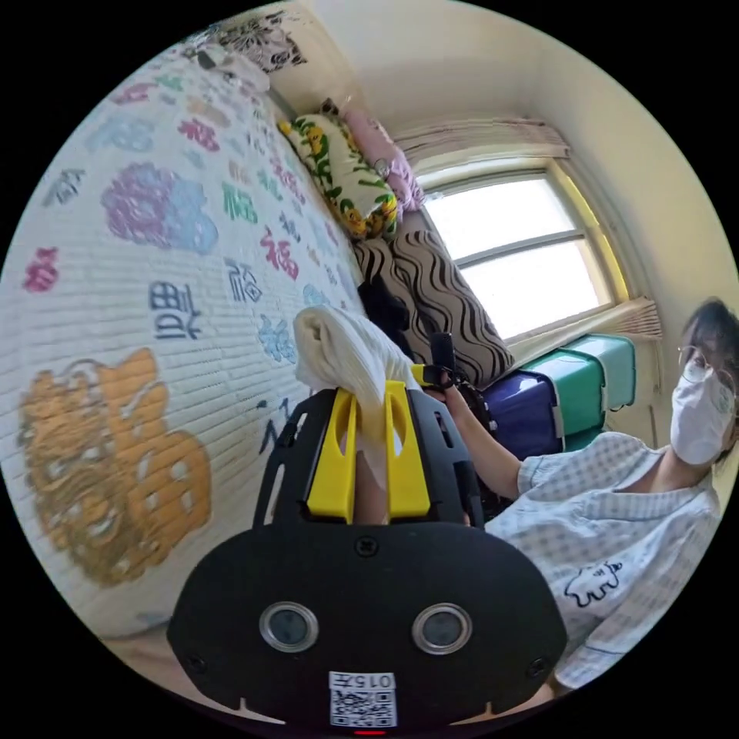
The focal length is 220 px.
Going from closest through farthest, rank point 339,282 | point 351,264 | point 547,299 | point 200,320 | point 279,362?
point 200,320 → point 279,362 → point 339,282 → point 351,264 → point 547,299

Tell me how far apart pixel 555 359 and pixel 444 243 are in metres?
1.14

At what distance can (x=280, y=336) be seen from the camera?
310 mm

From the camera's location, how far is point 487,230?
1.32m

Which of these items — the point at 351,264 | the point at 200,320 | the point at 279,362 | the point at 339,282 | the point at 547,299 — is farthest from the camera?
the point at 547,299

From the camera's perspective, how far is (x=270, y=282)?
316mm

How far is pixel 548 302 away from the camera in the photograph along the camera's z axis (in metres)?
1.29

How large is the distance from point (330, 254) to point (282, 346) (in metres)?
0.51

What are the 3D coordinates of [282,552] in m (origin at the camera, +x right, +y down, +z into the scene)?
(-0.024, 0.046, 0.042)

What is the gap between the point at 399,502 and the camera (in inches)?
2.43

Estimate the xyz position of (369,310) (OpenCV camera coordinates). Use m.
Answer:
(-0.011, -0.278, 0.882)

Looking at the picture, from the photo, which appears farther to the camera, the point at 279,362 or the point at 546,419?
the point at 546,419

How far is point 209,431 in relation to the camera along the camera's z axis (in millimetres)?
167

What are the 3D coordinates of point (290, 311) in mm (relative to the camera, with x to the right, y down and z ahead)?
(-144, -115, 353)

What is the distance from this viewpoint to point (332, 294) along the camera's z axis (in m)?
0.56

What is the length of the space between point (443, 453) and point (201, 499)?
200 mm

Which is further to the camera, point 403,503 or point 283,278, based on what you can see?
point 283,278

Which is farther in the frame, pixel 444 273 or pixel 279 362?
pixel 444 273

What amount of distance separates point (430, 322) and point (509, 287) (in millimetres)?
867

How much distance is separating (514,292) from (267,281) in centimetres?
170.0

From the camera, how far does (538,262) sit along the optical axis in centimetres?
126.3

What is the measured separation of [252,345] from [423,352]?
949 mm

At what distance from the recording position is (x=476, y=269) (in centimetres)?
139.9
